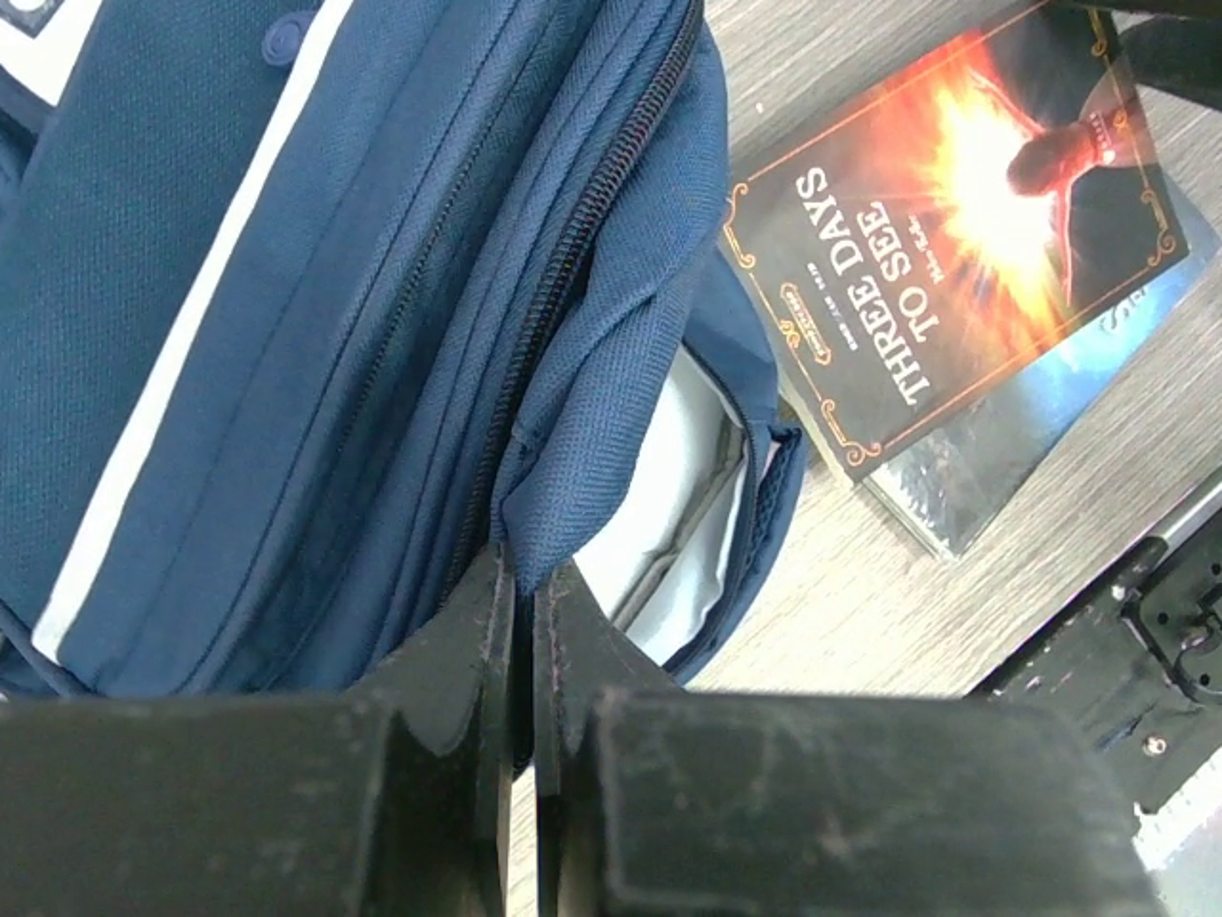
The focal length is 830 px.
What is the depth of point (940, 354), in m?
0.372
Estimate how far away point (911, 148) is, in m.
0.365
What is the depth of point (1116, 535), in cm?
42.2
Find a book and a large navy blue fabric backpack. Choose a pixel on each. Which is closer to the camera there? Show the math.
Book: at (953, 218), depth ≈ 37.0 cm
Large navy blue fabric backpack: at (251, 329), depth ≈ 17.8 cm
Comparison: 17.8 < 37.0
Closer to the camera: large navy blue fabric backpack
